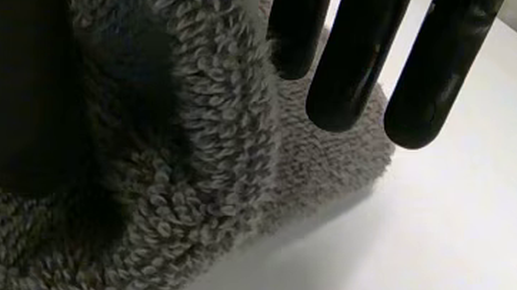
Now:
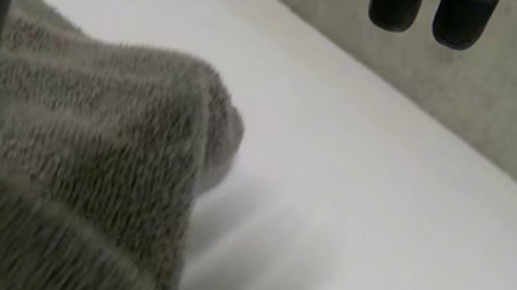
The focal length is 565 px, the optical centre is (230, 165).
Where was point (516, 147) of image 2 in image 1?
out of view
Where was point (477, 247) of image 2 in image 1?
[491, 102]
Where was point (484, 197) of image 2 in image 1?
[512, 66]
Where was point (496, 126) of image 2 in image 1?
out of view
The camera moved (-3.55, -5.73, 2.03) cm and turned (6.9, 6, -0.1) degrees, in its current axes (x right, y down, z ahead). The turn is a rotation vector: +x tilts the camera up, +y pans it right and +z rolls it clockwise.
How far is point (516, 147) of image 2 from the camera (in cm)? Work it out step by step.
Same point in image 1: out of view, so can't triangulate
Depth ≈ 64.4 cm
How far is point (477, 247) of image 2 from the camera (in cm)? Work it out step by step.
Same point in image 1: (491, 102)
Lens distortion: small
Without the rotation = (491, 102) rotated by (-6.9, -6, 0.1) degrees = (421, 172)
Shift in y = 172 - 247 = -75 px
Pixels from centre = 172 - 165 = 7 px
Depth = (focal length * move down - pixels from centre * move ahead) / shift = (565 * (-5.73) - 7 * 2.03) / (-75) = (-3237.45 - 14.21) / (-75) = -3251.66 / (-75) = 43.4 cm
